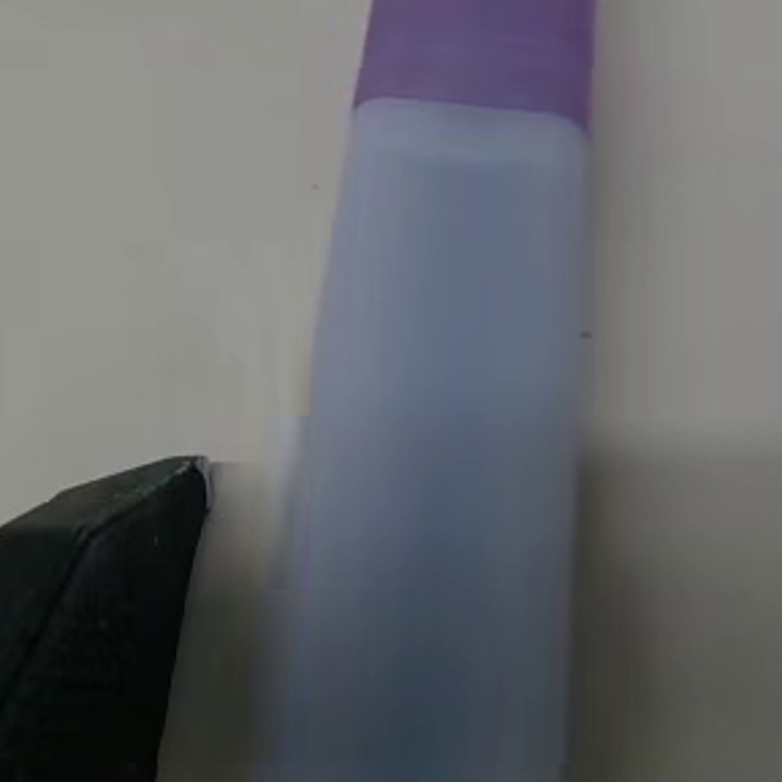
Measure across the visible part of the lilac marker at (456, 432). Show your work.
Physical size ≈ 2.3 cm
Endpoints: (312, 418), (577, 444)
Apparent size = sqrt((577 - 312)^2 + (444 - 418)^2) = 266 px
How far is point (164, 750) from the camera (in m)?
0.090
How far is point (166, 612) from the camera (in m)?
0.083
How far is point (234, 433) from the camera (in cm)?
10.6
